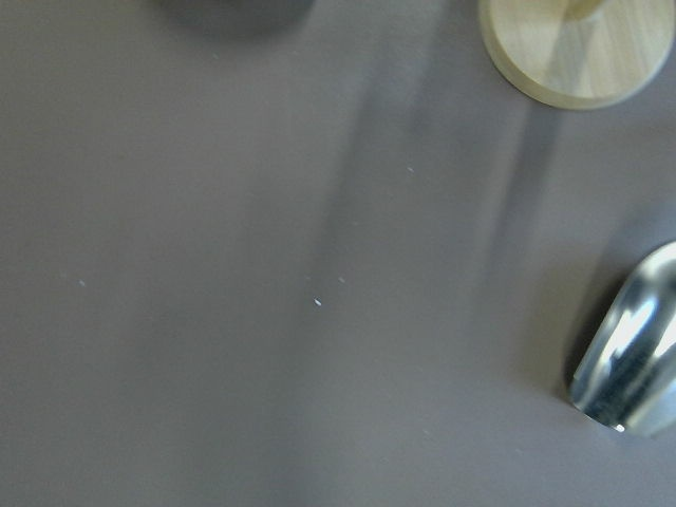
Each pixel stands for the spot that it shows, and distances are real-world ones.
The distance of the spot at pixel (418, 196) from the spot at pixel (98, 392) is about 0.263 meters.
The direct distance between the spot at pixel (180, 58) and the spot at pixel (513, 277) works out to 0.294 meters.
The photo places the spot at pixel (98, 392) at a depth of 0.333 meters.
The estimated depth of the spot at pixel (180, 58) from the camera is 0.361 meters.
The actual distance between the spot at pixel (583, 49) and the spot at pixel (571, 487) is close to 0.318 meters.
